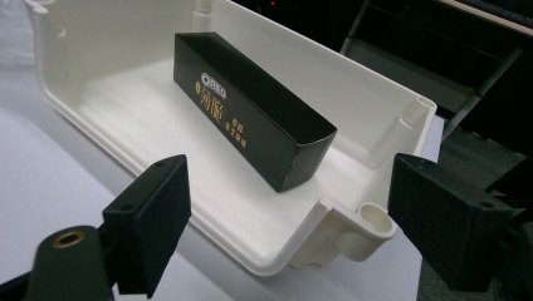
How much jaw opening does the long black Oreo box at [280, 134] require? 0.069 m
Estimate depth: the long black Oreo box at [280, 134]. 0.202 m
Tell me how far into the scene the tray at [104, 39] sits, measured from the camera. 0.262 m
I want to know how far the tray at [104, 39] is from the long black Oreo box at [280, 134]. 0.202 m
